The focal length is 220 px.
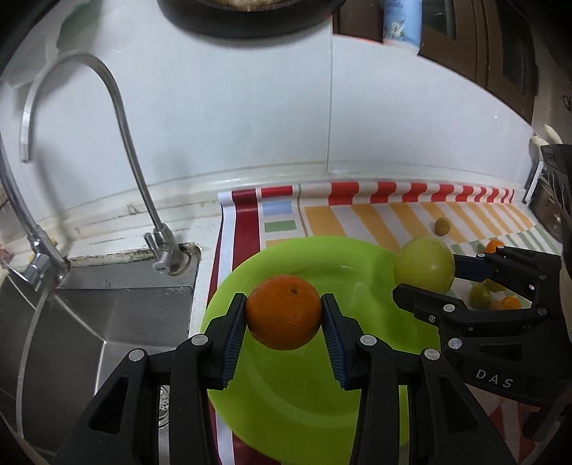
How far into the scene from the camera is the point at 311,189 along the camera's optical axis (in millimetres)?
292

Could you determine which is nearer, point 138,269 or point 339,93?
point 339,93

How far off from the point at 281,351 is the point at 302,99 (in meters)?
0.276

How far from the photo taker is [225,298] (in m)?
0.185

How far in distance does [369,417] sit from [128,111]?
35.1 cm

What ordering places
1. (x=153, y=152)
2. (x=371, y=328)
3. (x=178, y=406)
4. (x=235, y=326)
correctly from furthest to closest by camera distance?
1. (x=153, y=152)
2. (x=371, y=328)
3. (x=235, y=326)
4. (x=178, y=406)

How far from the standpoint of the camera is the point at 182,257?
26.3 centimetres

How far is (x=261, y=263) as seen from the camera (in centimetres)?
21.7

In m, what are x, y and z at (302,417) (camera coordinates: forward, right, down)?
(0.119, 0.013, 0.123)

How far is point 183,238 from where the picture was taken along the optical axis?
28.1cm

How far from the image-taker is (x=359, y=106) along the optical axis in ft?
0.789

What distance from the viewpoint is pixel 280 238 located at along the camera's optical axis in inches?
10.70

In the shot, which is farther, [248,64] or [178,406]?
[248,64]

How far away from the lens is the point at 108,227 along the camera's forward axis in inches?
11.39

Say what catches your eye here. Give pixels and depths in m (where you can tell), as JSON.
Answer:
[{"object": "curved tap", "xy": [136, 168], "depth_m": 0.168}, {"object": "apple", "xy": [424, 265], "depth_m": 0.123}, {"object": "lime green plate", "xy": [307, 404], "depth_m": 0.128}, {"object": "steel sink", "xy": [89, 322]}]

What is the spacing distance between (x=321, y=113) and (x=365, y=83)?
0.077 m

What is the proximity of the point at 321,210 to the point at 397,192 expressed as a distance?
0.429 feet

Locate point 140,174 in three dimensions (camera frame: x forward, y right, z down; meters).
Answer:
(0.176, -0.140, -0.067)
